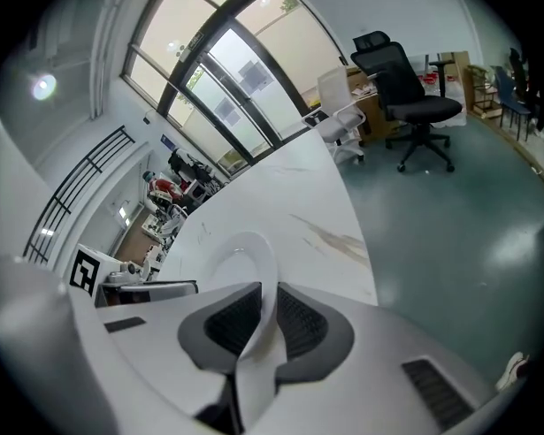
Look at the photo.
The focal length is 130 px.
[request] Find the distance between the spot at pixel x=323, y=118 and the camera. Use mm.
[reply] 1312 millimeters.
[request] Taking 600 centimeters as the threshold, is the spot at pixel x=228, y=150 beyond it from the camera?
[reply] No.
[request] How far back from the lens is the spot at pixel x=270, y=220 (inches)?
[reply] 7.1 inches.
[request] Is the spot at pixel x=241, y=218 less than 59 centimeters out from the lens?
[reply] Yes.
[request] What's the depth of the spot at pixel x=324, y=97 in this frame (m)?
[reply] 1.069 meters.
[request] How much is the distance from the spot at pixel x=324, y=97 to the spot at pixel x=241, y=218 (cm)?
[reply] 162.4 centimeters.
